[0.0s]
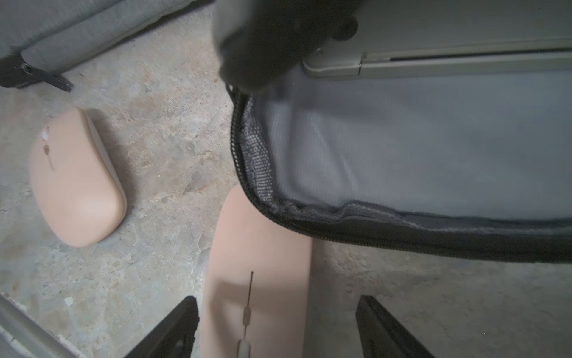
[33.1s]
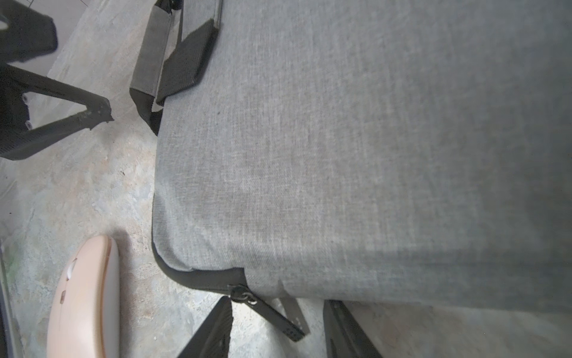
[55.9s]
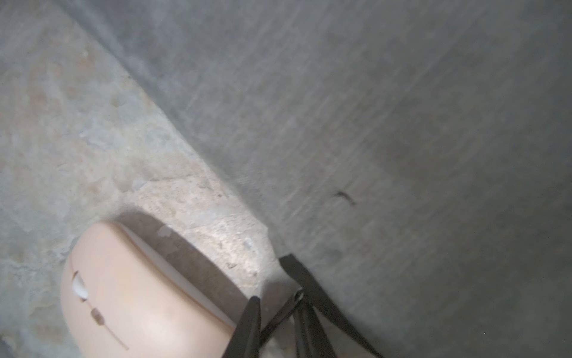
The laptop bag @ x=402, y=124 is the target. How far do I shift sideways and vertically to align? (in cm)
4.1 to the right and 7.4 up
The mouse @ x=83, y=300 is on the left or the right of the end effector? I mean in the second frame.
left
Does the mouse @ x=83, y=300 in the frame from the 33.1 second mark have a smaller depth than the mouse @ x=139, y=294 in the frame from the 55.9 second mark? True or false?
False
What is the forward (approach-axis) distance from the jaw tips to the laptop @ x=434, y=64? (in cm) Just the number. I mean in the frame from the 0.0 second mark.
6.6
